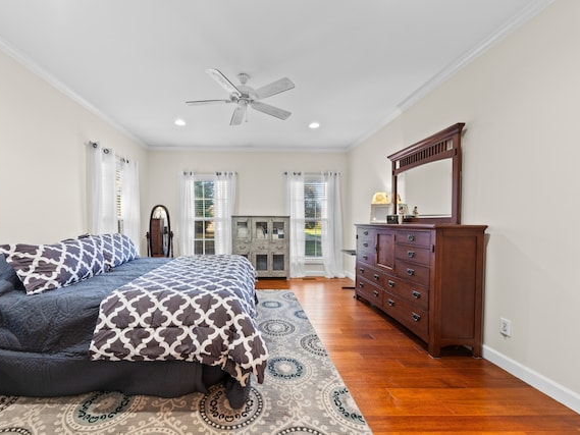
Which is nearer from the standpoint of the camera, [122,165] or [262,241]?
[122,165]

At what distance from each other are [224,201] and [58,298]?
358cm

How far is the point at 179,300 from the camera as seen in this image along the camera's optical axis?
1.56 m

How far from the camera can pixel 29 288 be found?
1.59 m

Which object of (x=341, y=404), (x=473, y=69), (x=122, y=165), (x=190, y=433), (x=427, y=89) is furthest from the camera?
(x=122, y=165)

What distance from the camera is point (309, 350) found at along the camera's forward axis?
2.20 m

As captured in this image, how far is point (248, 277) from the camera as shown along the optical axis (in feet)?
7.91

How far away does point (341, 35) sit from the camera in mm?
1981

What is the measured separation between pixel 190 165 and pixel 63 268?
3.46m

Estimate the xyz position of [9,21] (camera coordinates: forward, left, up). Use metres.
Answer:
(1.76, 2.05, 1.43)

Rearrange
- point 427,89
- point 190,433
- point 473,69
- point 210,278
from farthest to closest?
1. point 427,89
2. point 473,69
3. point 210,278
4. point 190,433

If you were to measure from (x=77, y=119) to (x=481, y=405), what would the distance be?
178 inches

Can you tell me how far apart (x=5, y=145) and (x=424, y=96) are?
4.05 meters

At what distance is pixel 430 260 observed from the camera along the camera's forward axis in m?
2.20

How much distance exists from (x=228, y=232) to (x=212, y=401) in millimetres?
3599

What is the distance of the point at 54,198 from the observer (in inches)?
99.8

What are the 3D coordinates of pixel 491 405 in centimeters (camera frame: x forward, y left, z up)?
(163, -123, -116)

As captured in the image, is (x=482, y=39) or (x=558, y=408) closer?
(x=558, y=408)

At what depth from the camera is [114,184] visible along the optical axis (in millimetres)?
3438

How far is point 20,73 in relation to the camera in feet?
7.07

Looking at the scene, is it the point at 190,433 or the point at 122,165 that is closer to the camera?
the point at 190,433

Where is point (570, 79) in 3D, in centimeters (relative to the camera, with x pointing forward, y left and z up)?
(163, -169, 83)

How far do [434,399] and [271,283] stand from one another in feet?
10.2
